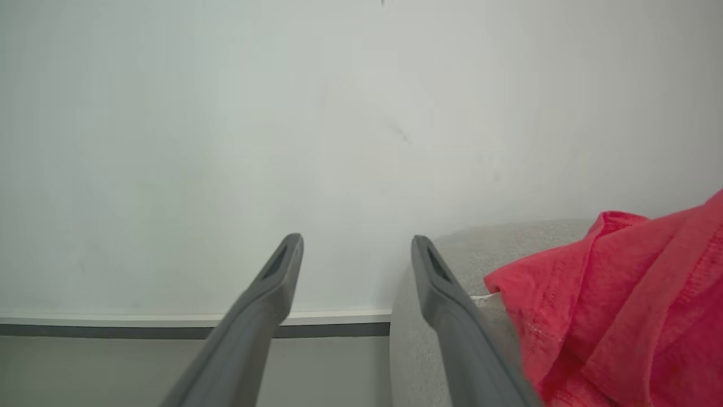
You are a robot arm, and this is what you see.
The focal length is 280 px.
<question>Does the pale wall at (283, 112) sit beyond the 900 millimeters mark from the camera?</question>
<answer>Nope</answer>
<question>Does the point at (131, 29) sit beyond the 200 millimeters mark from the camera?</question>
<answer>Yep</answer>
<question>Does the dark skirting at (140, 330) sit beyond the 410 millimeters mark from the camera?</question>
<answer>Yep</answer>
<question>Does the point at (629, 346) sit beyond the 200 millimeters mark from the camera?</question>
<answer>Nope</answer>
